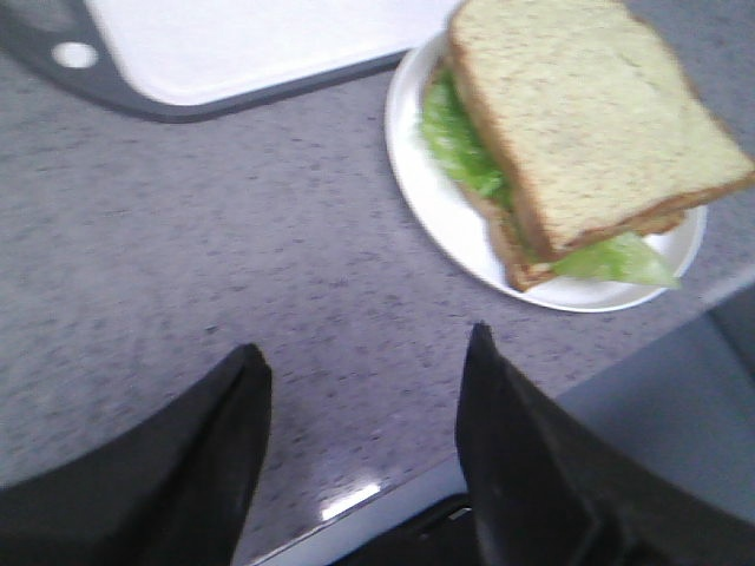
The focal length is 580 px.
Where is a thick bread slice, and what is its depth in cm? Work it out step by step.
Pixel: (585, 109)
Edge pixels: (490, 148), (677, 60)
Size in pixels = √((677 − 490)² + (148 − 60)²) = 207 px
Actual size ≈ 10.7 cm
Depth = focal length × actual size / size in pixels = 580 × 10.7 / 207 = 30.0 cm
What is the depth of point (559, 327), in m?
0.30
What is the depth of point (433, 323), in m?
0.29
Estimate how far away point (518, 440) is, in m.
0.10
